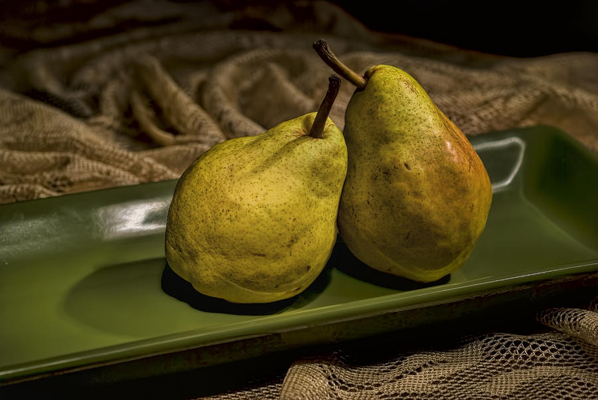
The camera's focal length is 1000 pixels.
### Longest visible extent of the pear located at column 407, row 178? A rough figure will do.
117 mm

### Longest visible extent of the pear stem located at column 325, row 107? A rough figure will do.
27 mm

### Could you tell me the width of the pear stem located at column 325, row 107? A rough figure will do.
5 mm

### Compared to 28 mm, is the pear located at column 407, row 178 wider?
yes

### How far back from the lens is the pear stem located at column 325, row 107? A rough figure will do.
422 mm

